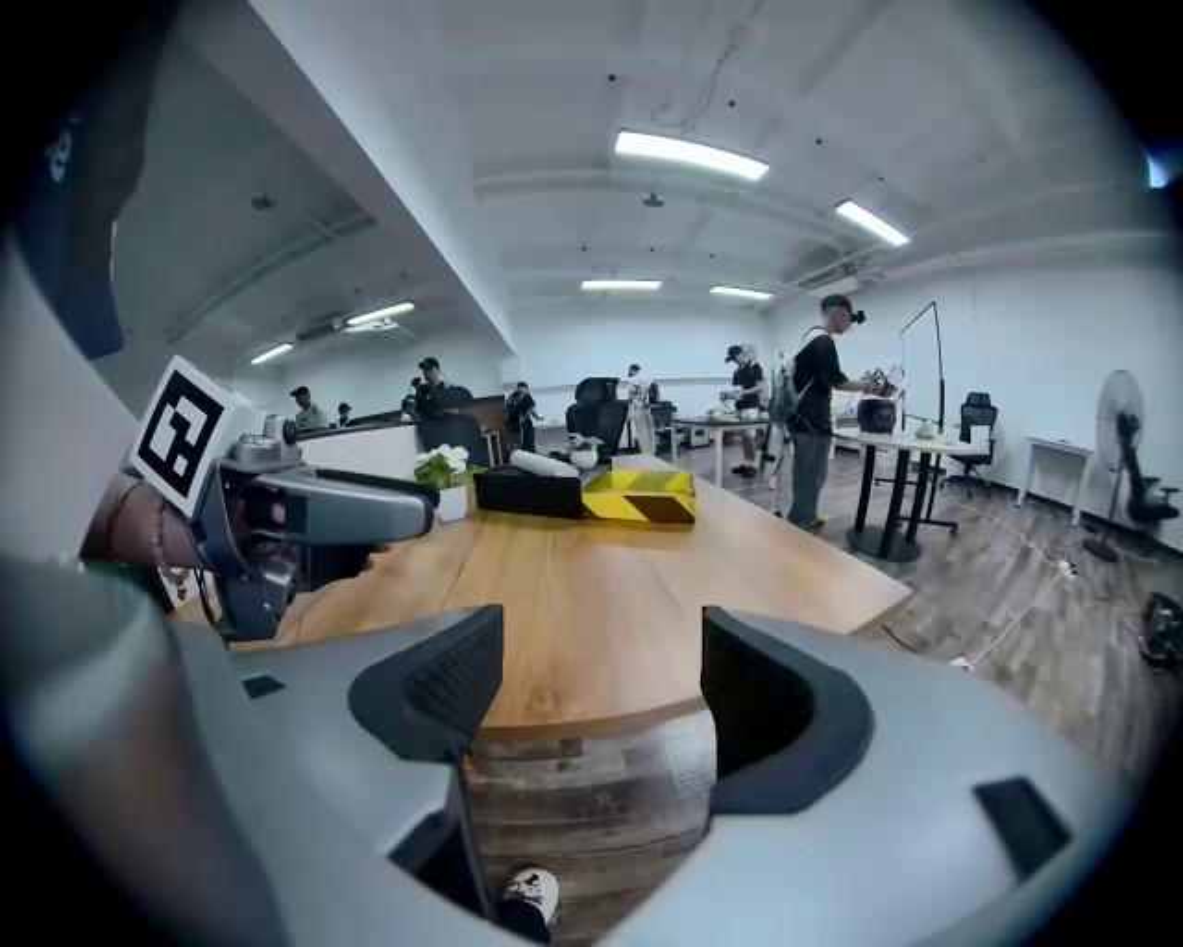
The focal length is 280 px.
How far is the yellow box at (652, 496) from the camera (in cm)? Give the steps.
Real size ≈ 19.1 cm
Endpoints: (583, 496), (694, 496)
Size in the image = 694 − 583 = 111 px
Depth = focal length × real size ÷ size in the image = 280 × 19.1 ÷ 111 = 48.2 cm
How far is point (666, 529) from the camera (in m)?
0.438
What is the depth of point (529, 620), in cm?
25.5
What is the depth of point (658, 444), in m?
5.036
